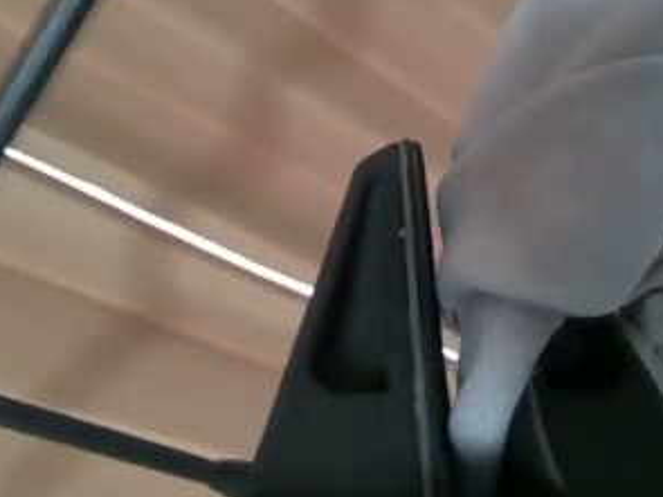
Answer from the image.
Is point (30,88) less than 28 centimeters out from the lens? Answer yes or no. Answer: No.
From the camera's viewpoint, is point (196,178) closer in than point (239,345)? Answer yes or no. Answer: Yes.
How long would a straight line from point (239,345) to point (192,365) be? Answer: Around 6.3 centimeters, point to point.
